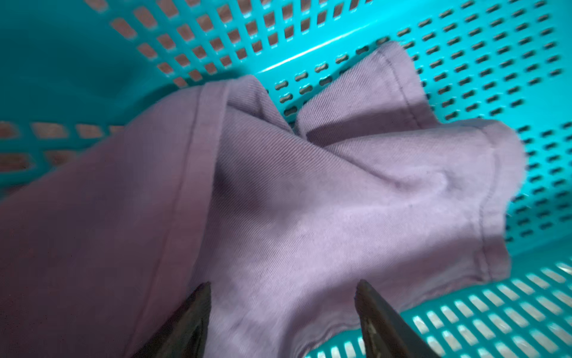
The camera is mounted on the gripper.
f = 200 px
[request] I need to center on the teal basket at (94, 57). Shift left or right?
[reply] left
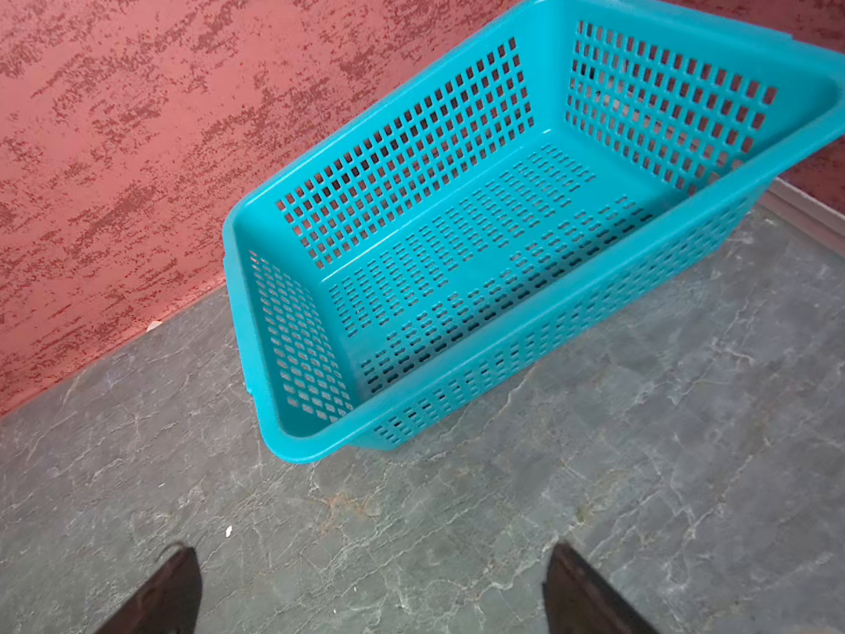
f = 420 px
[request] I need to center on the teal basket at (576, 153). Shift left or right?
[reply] right
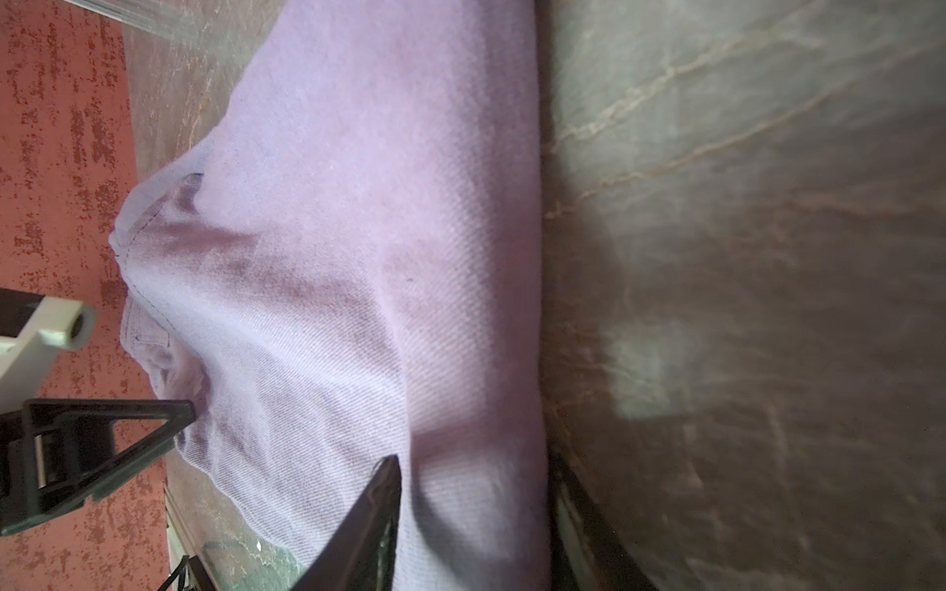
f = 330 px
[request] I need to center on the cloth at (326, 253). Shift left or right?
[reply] left
